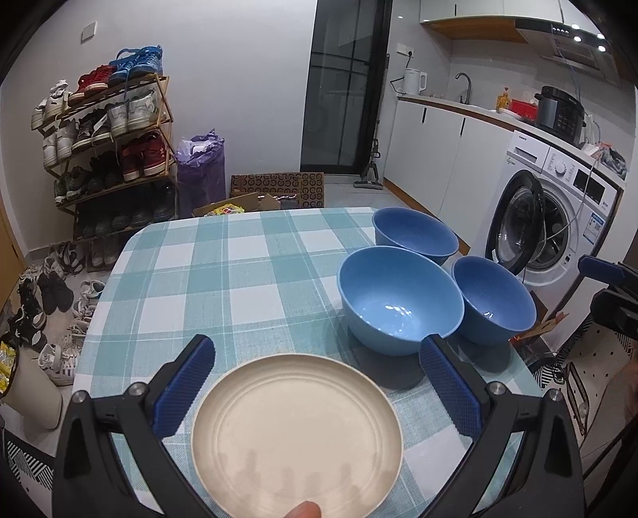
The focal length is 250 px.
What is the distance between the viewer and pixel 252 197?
3.345 ft

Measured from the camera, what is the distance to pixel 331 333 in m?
0.33

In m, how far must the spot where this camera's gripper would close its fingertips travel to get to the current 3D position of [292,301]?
0.24

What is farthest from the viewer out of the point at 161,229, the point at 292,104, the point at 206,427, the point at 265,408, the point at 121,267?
the point at 292,104

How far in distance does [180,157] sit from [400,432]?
1002mm

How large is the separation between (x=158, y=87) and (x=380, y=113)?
5.553 ft

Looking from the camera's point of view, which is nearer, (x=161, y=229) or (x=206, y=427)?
(x=206, y=427)

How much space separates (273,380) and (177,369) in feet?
0.62

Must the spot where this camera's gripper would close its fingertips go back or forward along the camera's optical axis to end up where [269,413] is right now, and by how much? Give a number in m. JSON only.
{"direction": "forward", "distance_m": 0.093}

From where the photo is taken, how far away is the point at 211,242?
0.47 m

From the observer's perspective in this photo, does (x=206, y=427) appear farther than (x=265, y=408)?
No

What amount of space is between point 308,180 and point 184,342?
1123 mm

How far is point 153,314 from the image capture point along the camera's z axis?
0.31 metres

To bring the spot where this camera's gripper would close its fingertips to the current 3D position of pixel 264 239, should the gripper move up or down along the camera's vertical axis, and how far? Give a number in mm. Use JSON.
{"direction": "up", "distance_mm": 88}

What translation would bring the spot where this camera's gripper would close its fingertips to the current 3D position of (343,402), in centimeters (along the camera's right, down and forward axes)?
(2.9, 11.6, 10.8)

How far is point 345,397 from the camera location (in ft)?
0.79

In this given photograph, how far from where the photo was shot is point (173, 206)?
93.7cm

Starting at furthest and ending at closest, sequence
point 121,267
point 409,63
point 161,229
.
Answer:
point 409,63 → point 161,229 → point 121,267

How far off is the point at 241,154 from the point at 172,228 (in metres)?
0.75

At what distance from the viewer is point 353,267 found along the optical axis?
0.33 meters

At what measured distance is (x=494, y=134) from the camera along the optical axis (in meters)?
0.93

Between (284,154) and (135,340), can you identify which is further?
(284,154)

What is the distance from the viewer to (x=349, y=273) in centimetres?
32.3

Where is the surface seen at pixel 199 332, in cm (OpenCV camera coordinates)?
(-16.2, 9.3, 30.1)

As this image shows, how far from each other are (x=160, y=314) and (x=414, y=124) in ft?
6.43

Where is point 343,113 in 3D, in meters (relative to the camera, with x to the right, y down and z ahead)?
(0.214, -1.219, 1.687)

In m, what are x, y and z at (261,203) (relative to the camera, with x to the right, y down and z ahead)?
(-0.252, -0.280, 1.064)
